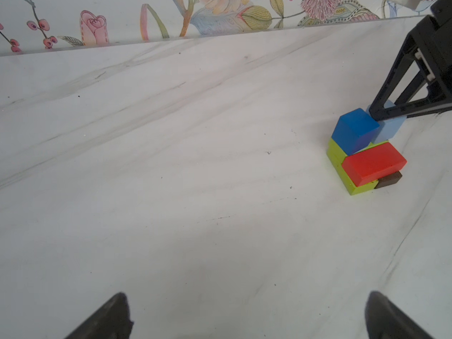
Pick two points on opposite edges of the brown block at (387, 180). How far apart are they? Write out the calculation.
Real span ~ 2.9 cm
Opposite edges: (377, 185), (402, 175)
Apparent span = sqrt((402 - 377)**2 + (185 - 175)**2) = 27 px
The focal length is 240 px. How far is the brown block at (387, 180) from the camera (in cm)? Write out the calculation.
Distance = focal length * real span / apparent span = 240 * 2.9 / 27 = 25.8 cm
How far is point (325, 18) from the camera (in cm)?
53.6
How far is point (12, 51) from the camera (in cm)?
44.7
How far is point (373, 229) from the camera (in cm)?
24.9
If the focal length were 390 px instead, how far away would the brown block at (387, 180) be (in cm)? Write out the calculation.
Distance = focal length * real span / apparent span = 390 * 2.9 / 27 = 41.9 cm
